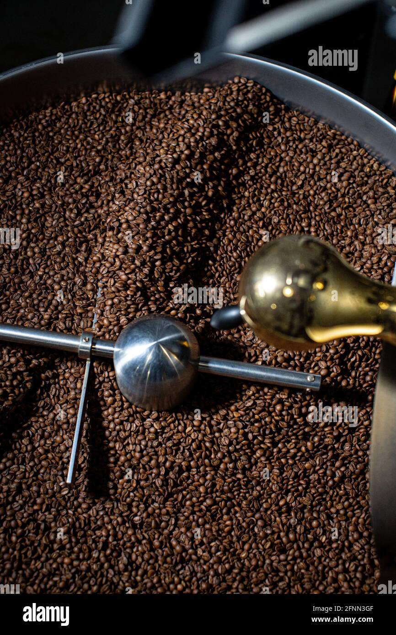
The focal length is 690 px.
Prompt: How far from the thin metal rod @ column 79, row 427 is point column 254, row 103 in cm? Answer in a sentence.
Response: The distance separating point column 254, row 103 and the thin metal rod @ column 79, row 427 is roughly 44.3 cm.

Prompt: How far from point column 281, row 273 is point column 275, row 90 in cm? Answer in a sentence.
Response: The distance separating point column 275, row 90 and point column 281, row 273 is roughly 42.9 cm.

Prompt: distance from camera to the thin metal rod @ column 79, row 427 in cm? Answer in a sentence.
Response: The thin metal rod @ column 79, row 427 appears at a camera distance of 70.4 cm.

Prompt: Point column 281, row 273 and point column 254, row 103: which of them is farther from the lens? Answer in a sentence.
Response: Seen from the camera, of point column 281, row 273 and point column 254, row 103 the further one is point column 254, row 103.

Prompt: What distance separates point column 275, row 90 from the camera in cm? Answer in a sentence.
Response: From the lens, point column 275, row 90 is about 86.2 cm away.

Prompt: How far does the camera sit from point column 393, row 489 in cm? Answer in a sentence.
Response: In camera coordinates, point column 393, row 489 has a depth of 68.1 cm.

